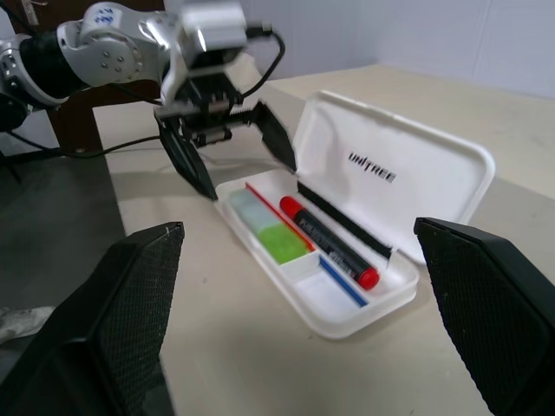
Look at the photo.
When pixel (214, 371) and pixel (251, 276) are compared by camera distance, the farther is pixel (251, 276).
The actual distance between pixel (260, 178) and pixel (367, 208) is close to 4.8 inches.
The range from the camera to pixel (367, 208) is 11.6 inches.
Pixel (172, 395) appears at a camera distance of 7.1 inches.
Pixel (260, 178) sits 14.4 inches from the camera.
